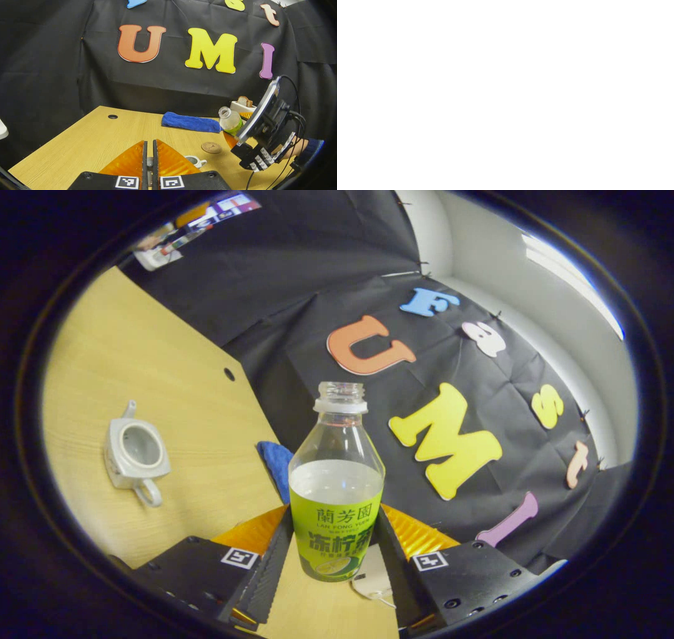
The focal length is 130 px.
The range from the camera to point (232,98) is 0.778 meters.
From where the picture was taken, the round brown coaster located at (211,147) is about 0.461 meters away.
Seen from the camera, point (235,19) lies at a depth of 0.712 meters.
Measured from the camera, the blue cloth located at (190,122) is 0.659 meters away.
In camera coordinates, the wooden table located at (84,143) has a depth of 0.343 meters.
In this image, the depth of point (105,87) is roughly 0.760 meters.
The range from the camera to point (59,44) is 0.506 meters.
